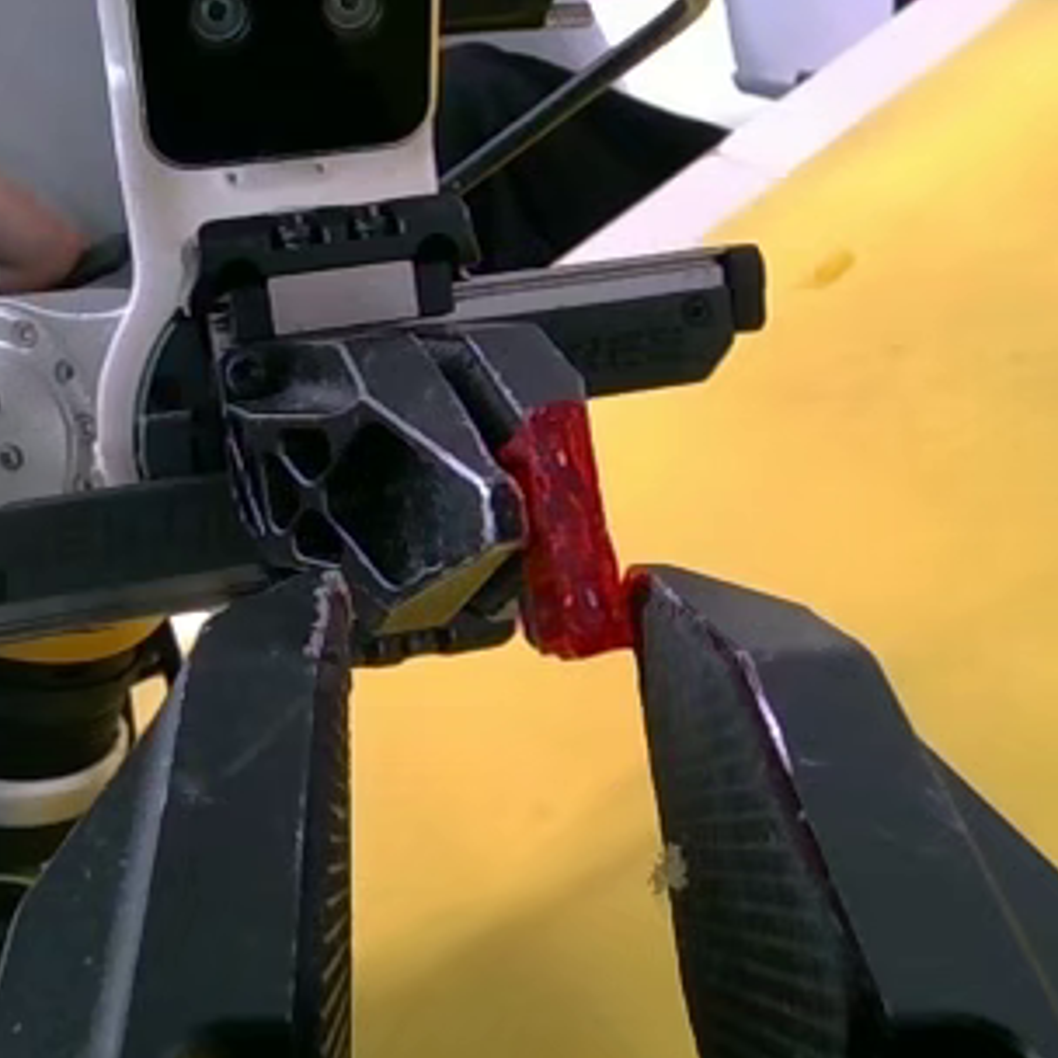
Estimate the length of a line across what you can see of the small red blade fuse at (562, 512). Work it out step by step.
Physical size ≈ 2.0 cm
Edge pixels: (548, 405), (583, 657)
Size in pixels = √((583 - 548)² + (657 - 405)²) = 254 px
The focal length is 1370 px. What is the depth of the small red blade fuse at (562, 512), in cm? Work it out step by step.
Distance = focal length × physical size / size in pixels = 1370 × 2.0 / 254 = 10.8 cm
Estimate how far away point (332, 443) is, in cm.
14.5
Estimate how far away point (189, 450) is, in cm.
19.4
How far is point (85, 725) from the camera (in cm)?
30.7
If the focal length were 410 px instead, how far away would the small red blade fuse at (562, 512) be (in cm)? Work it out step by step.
Distance = focal length × physical size / size in pixels = 410 × 2.0 / 254 = 3.2 cm
